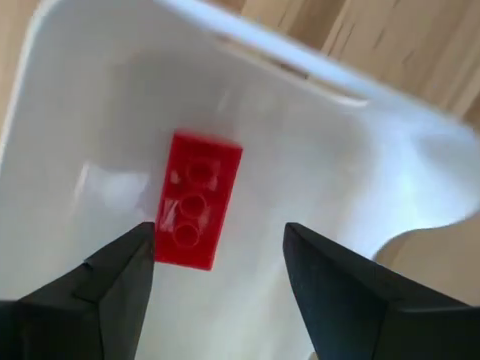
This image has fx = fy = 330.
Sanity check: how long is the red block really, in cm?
6

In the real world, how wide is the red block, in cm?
3

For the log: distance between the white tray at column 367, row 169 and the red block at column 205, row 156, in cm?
9

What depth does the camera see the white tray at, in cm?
17

